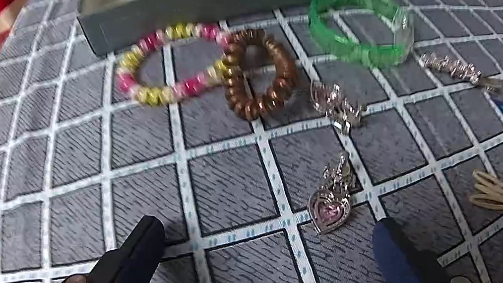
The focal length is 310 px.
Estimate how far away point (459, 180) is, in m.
0.135
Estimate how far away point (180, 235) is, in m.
0.120
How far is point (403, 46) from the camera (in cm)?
17.2
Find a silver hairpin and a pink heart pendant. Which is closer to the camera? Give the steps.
Silver hairpin: pixel (460, 70), depth ≈ 17.5 cm
Pink heart pendant: pixel (328, 211), depth ≈ 12.3 cm
Depths: 12.3 < 17.5
Answer: pink heart pendant
